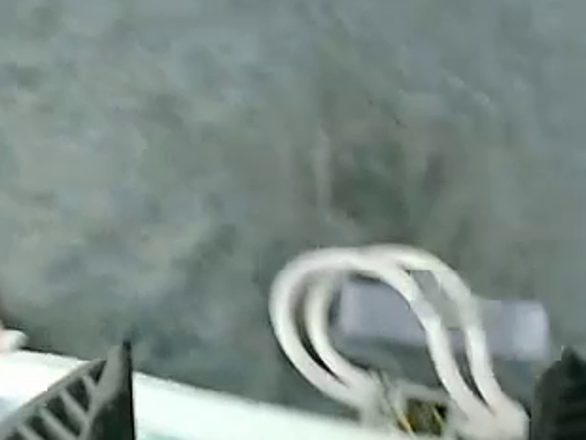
> Need depth of the surface at 335,220 from the camera.
approx. 27.1 cm
> Need depth of the surface at 33,274 from the camera.
approx. 26.2 cm
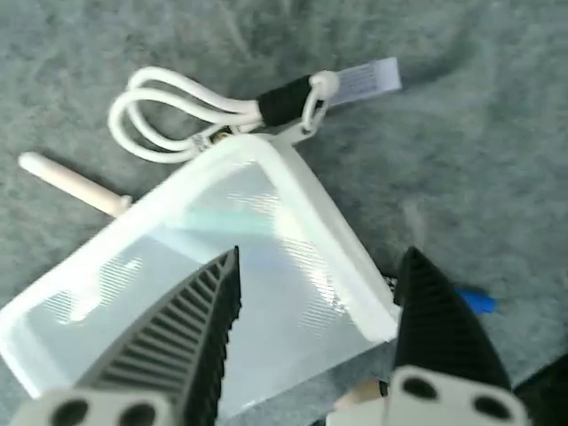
> Need depth of the beige pen at 71,183 from the camera.
approx. 22.0 cm
> Need depth of the tag at 366,78 from the camera.
approx. 20.6 cm
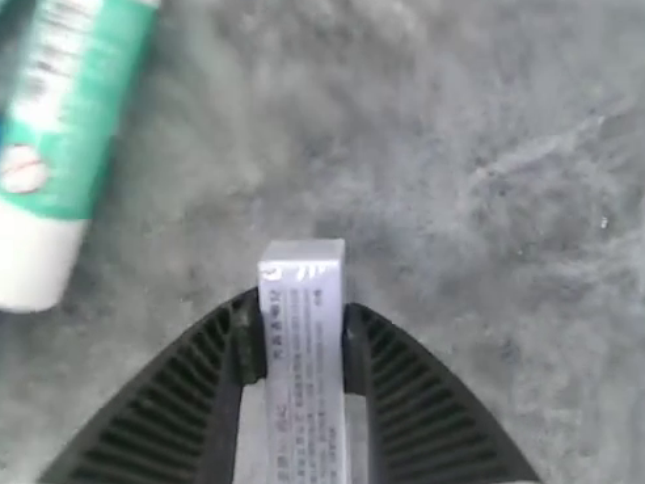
> Need depth of the small white block at 302,403 from the camera.
approx. 12.8 cm
> Need depth of the surface at 568,193 from the camera.
approx. 14.5 cm
